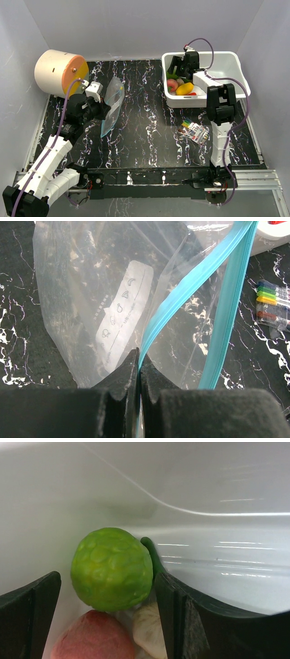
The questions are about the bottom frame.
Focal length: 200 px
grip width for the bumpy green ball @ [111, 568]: 67 mm
